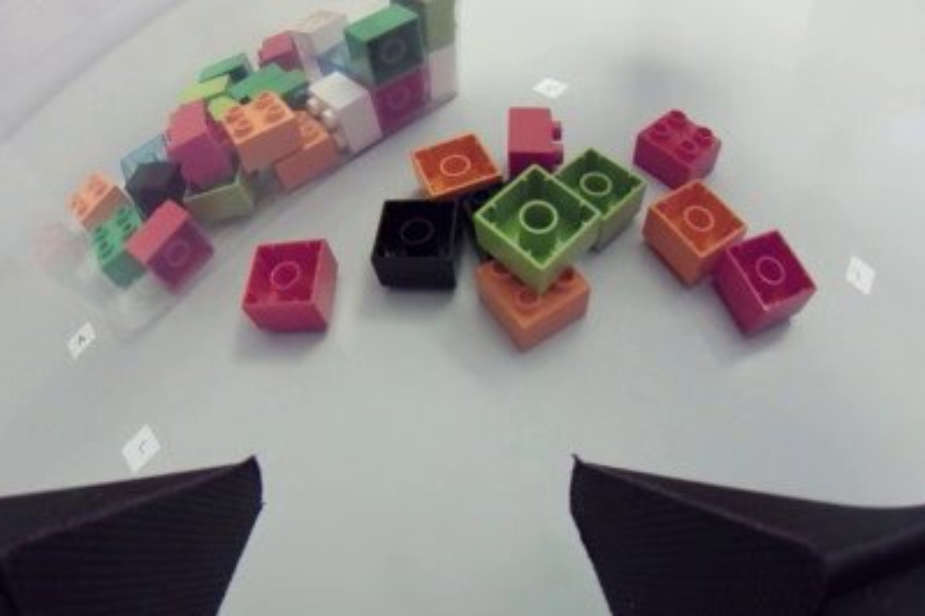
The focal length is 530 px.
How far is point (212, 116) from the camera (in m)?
0.187
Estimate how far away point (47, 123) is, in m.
0.136
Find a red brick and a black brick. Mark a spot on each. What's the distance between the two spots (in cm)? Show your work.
Red brick: pixel (288, 283), depth ≈ 21.6 cm
Black brick: pixel (416, 242), depth ≈ 20.2 cm
Gap in the image plane ≈ 5.5 cm
Depth gap = 21.6 − 20.2 = 1.4 cm
Distance = √(gap in the image plane² + depth gap²) = √(5.5² + 1.4²) = 5.7 cm
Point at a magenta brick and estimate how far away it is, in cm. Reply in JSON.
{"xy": [761, 283], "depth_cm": 17.1}
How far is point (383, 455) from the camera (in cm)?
18.8
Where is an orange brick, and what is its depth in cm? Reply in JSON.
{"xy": [532, 302], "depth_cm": 18.5}
